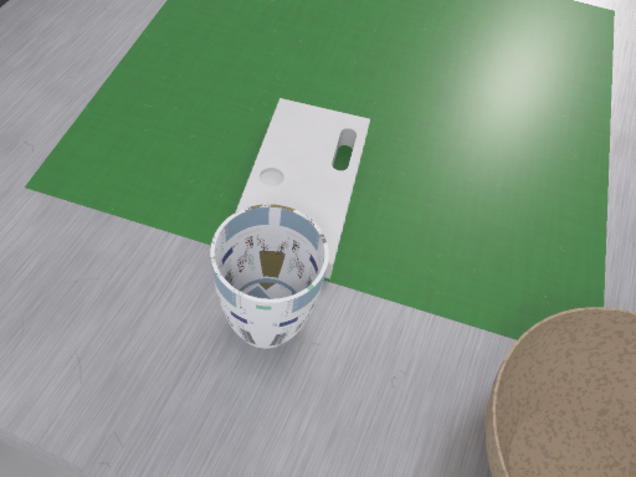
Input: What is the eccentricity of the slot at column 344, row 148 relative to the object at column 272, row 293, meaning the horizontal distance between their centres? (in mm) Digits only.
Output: 122
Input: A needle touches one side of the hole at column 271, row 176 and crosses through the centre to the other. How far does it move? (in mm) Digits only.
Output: 15
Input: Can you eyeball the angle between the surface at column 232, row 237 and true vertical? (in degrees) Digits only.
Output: 2
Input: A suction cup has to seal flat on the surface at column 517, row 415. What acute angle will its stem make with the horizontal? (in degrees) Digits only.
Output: 39
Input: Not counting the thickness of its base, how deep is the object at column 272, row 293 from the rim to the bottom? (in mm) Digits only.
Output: 62
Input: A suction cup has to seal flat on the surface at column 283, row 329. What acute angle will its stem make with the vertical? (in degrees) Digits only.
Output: 83
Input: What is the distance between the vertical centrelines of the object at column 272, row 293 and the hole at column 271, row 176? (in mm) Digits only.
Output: 87
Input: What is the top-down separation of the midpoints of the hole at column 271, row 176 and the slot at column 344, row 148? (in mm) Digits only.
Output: 53
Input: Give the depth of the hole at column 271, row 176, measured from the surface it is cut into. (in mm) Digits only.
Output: 3
